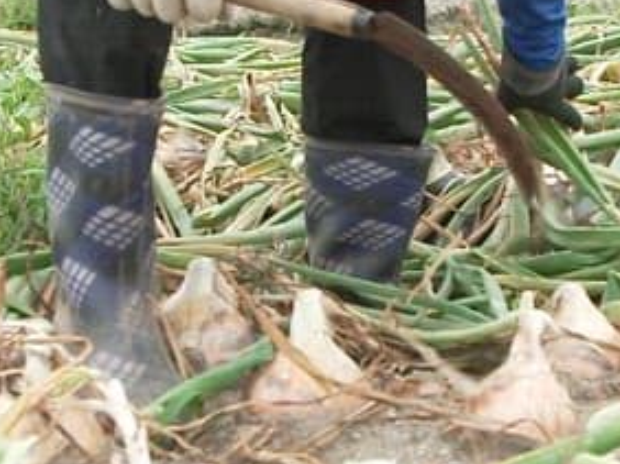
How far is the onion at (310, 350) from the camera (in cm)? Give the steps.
Edges: (308, 287), (308, 413)
Actual span ≈ 10.8 cm
Span in pixels = 413 - 287 = 126 px
Focal length ≈ 1510 px
Depth = focal length · actual span / span in pixels = 1510 · 10.8 / 126 = 129.4 cm
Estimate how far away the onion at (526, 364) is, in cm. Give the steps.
Edges: (528, 292), (528, 439)
Actual span ≈ 11.8 cm
Span in pixels = 439 - 292 = 147 px
Depth = focal length · actual span / span in pixels = 1510 · 11.8 / 147 = 121.2 cm
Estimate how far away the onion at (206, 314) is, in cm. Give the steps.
Edges: (188, 263), (234, 355)
Actual span ≈ 9.7 cm
Span in pixels = √((234 - 188)² + (355 - 263)²) = 103 px
Depth = focal length · actual span / span in pixels = 1510 · 9.7 / 103 = 142.2 cm
